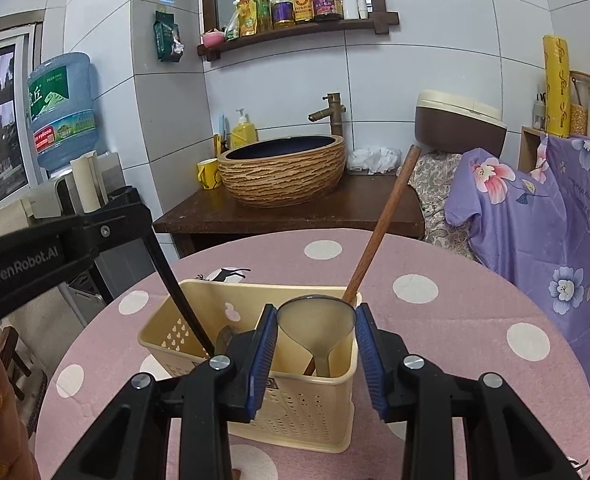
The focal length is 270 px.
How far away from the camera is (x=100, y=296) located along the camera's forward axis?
747 mm

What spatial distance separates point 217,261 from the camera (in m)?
0.527

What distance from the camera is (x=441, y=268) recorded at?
1.314 ft

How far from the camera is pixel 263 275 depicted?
1.532 feet

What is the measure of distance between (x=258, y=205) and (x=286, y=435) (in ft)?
1.993

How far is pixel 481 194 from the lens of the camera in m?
0.469

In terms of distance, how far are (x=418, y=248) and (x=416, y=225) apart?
0.372 feet

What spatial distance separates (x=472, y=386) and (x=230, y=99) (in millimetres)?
1159

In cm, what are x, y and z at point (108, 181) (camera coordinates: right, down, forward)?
(-64.7, -20.0, 75.4)

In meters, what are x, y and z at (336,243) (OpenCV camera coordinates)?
(0.081, 0.006, 0.524)

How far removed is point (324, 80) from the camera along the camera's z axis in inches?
33.96

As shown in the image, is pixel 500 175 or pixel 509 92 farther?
pixel 509 92

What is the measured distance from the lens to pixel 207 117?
1.025 metres

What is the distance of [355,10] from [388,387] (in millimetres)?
991

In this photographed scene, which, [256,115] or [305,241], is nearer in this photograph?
[305,241]

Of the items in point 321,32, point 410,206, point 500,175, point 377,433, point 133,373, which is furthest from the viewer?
point 321,32

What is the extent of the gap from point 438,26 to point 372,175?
0.637 m

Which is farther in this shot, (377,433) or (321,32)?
(321,32)

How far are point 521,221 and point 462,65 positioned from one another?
644mm

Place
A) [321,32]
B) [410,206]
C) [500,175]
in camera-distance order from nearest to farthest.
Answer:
[500,175] → [410,206] → [321,32]

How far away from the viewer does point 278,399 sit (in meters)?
0.140

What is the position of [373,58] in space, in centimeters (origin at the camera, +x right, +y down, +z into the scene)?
(26.3, -64.4, 77.4)

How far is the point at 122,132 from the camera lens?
0.729 m
